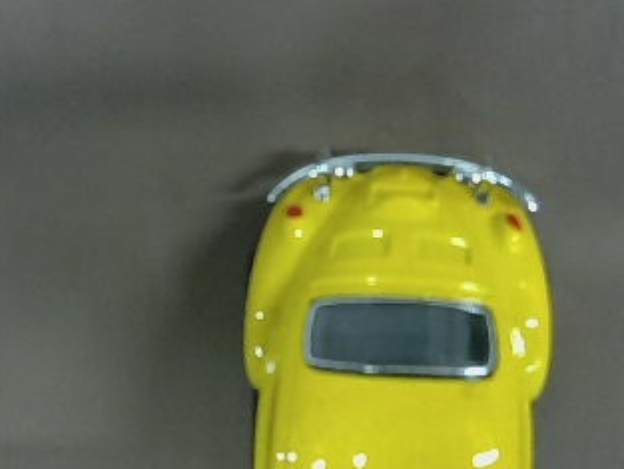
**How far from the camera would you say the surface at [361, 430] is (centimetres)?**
About 13.0cm.

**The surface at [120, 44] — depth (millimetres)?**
About 150mm.

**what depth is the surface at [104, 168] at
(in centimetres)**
About 15.7cm.

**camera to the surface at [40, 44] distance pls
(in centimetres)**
About 15.1cm.

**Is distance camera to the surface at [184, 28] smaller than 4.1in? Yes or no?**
No.

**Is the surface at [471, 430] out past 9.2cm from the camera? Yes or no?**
Yes.

